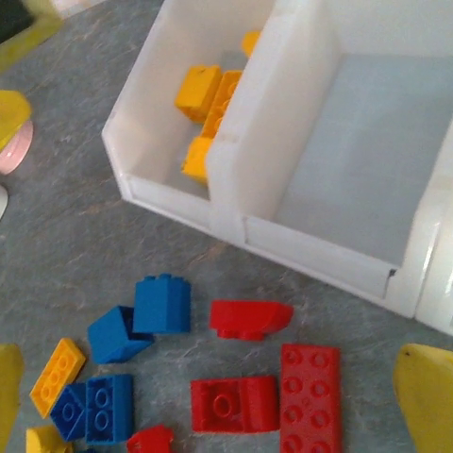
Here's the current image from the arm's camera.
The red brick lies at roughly 9.5 inches from the camera.
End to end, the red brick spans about 2.3 inches.
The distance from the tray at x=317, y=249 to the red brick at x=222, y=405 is 4.8 inches.
